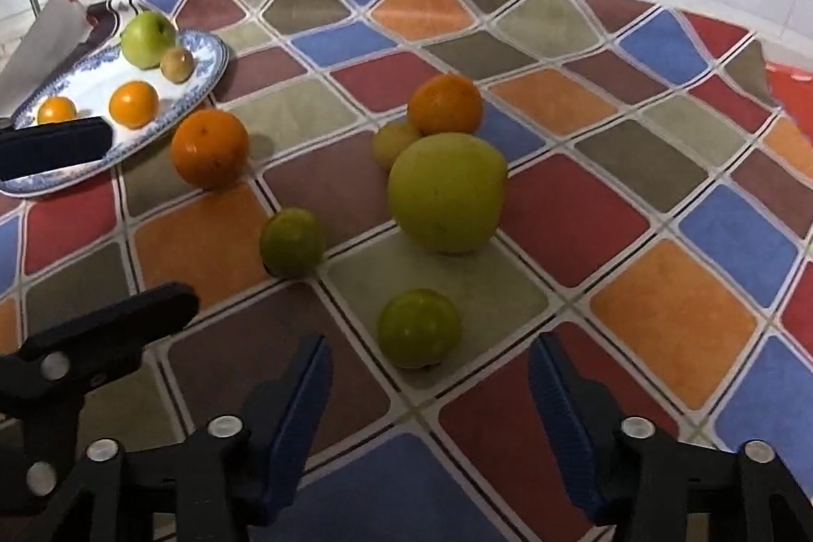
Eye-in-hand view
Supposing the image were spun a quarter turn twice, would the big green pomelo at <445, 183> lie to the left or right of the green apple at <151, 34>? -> left
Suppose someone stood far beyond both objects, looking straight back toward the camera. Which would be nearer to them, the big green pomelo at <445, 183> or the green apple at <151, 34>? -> the green apple
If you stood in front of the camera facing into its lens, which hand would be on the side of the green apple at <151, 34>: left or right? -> right
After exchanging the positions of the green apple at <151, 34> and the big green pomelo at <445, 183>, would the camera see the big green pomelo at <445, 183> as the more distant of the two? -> yes
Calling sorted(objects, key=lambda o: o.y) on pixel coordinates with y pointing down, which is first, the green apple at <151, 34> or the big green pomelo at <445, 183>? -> the green apple
